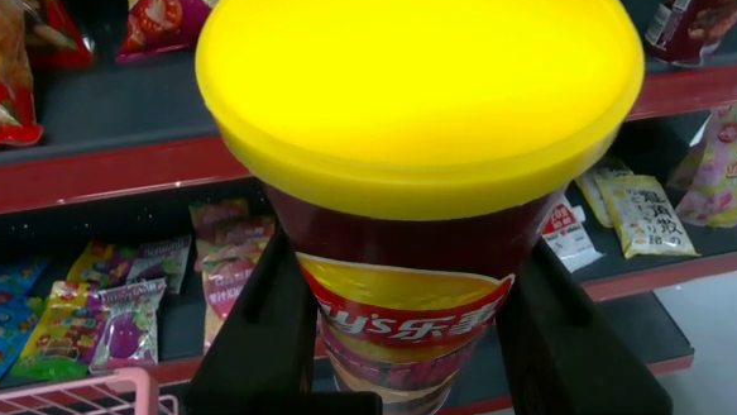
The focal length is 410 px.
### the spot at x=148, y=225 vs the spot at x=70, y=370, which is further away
the spot at x=148, y=225

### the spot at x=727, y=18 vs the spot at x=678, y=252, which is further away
the spot at x=678, y=252

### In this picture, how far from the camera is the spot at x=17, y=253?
78.6 centimetres

